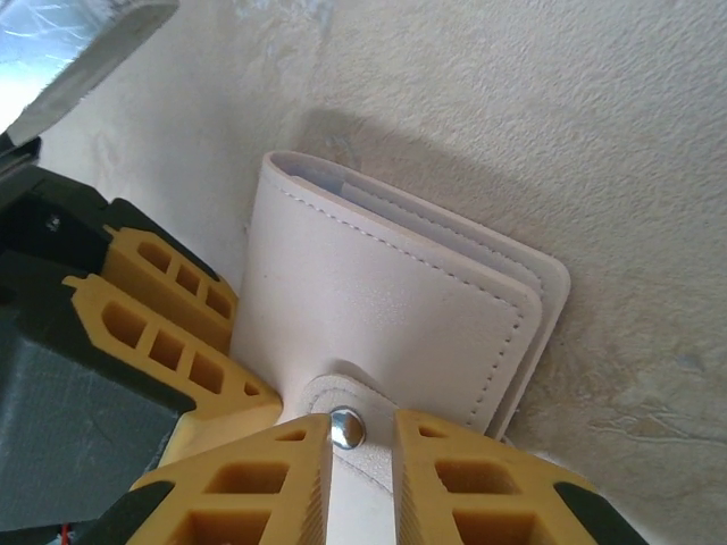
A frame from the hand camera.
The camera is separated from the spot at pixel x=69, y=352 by 8.4 centimeters.
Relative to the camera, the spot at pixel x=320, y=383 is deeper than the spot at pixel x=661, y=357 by 3.4 centimeters.
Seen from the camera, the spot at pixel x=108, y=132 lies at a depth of 20.2 centimeters.
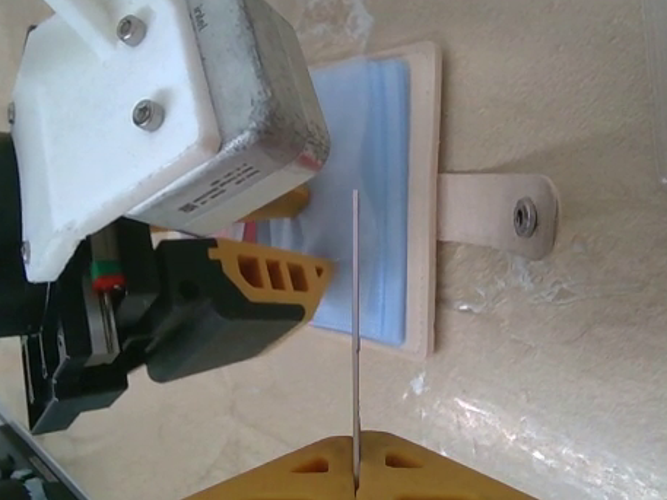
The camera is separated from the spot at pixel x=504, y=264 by 17.5 centimeters.
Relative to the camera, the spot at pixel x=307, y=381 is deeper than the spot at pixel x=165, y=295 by 8.5 centimeters.
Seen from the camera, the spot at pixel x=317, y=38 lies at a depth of 22.5 centimeters.
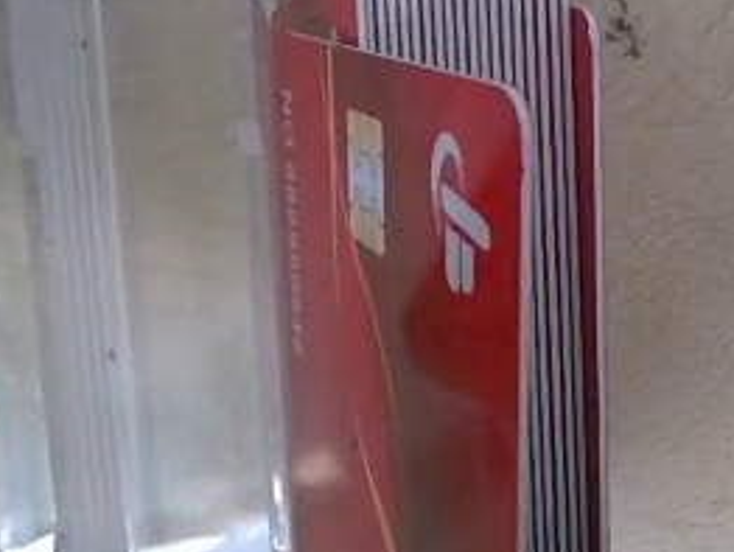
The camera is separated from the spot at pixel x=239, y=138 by 18.2 centimeters.
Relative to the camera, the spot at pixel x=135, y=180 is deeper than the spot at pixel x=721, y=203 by 3.0 centimeters.
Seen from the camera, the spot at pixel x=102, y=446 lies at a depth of 20.0 centimeters.
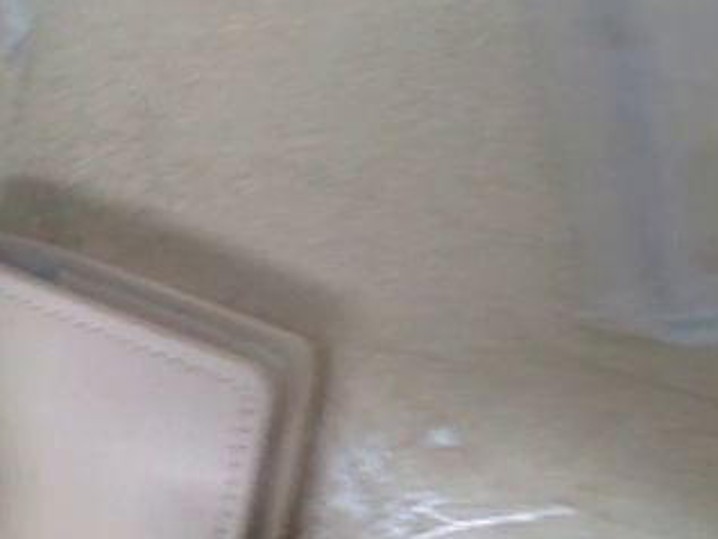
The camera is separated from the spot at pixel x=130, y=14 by 15.6 centimeters.
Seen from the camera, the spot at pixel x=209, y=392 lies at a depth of 13.2 centimeters.
